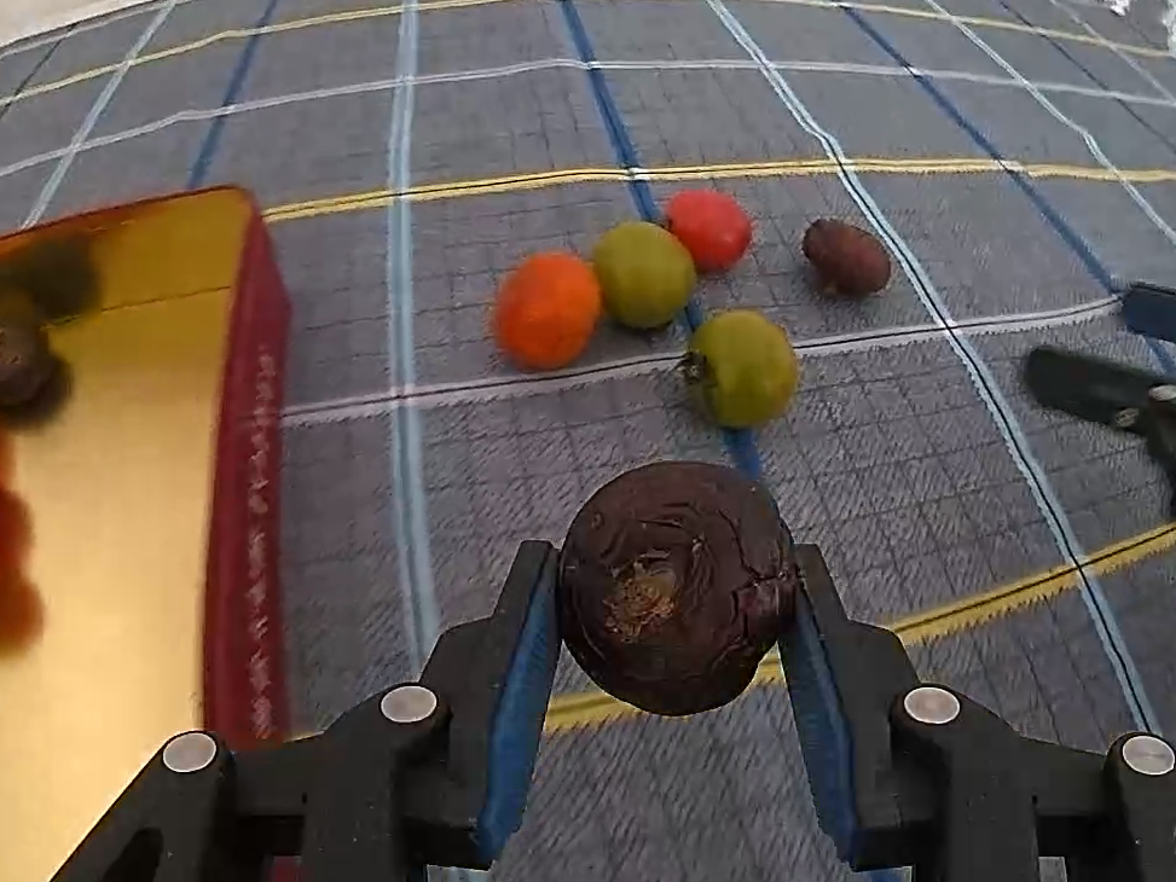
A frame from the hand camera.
* **the orange fruit located at [545, 311] real width (inches):** 1.3
* **the dark brown round fruit located at [678, 616] est. width (inches):** 1.3
* **spatial distance the orange fruit located at [545, 311] to the dark brown round fruit located at [678, 616] (inches):** 5.5
* **nearer of the dark brown round fruit located at [678, 616] and the gold tin:** dark brown round fruit
